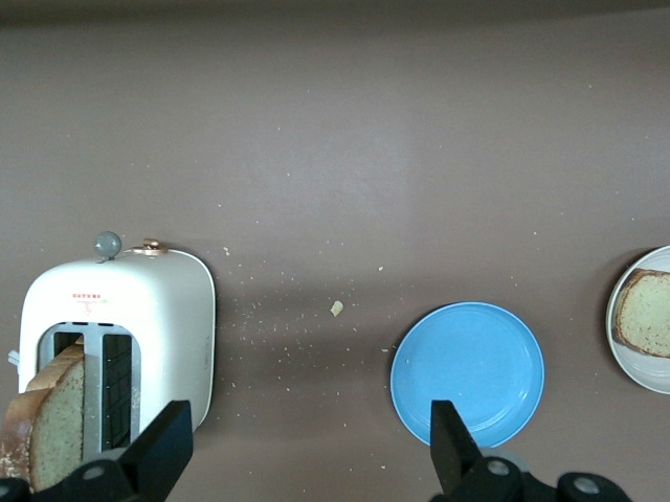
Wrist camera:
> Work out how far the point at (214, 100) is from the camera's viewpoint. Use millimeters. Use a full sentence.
In camera coordinates, the point at (214, 100) has a depth of 493 mm.
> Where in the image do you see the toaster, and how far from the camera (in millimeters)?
(146, 314), 350 mm
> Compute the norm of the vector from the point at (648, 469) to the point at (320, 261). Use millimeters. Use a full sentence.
The point at (320, 261) lies at a distance from the point at (648, 469) of about 535 mm.
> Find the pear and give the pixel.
I can't see the pear here.
